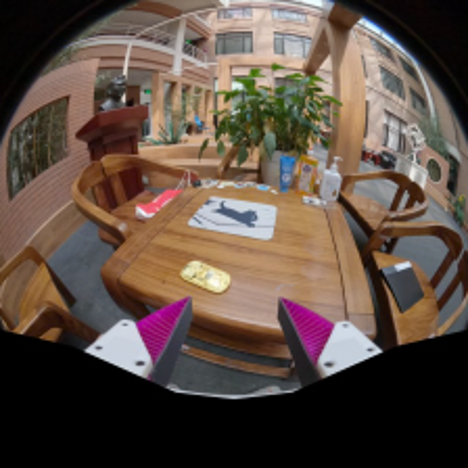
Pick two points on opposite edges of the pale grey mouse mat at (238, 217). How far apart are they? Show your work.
True size ≈ 25.9 cm
Opposite edges: (199, 211), (275, 223)
Size in the image = √((275 − 199)² + (223 − 211)²) = 77 px
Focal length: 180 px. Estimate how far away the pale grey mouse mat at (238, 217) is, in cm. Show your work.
Depth = focal length × true size ÷ size in the image = 180 × 25.9 ÷ 77 = 60.5 cm
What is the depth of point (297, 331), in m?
0.099
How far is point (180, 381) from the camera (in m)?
0.574
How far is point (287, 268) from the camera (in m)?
0.416
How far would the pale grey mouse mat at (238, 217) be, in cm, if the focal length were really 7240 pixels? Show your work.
Depth = focal length × true size ÷ size in the image = 7240 × 25.9 ÷ 77 = 2435.3 cm
